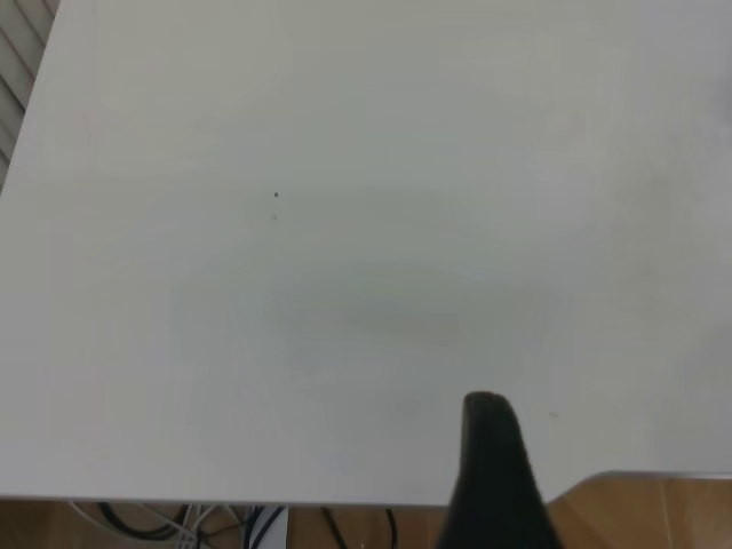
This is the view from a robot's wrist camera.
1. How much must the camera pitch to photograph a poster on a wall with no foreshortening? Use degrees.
approximately 64°
